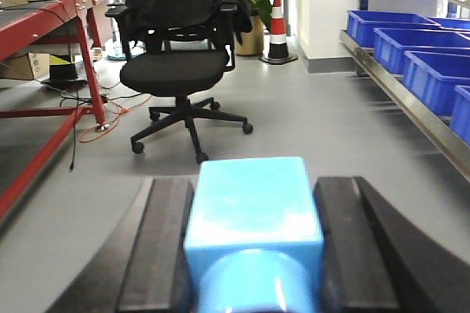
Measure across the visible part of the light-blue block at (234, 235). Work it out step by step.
Real span ≈ 2.7 cm
Endpoints: (186, 235), (321, 235)
Span in pixels = 321 − 186 = 135 px
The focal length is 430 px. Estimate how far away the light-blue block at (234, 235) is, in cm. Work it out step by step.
Distance = focal length × real span / span in pixels = 430 × 2.7 / 135 = 8.6 cm
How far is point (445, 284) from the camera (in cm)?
7.5
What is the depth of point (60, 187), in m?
2.045
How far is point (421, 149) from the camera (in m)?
2.199
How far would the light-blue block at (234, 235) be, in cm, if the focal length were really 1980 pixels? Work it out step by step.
Distance = focal length × real span / span in pixels = 1980 × 2.7 / 135 = 39.6 cm
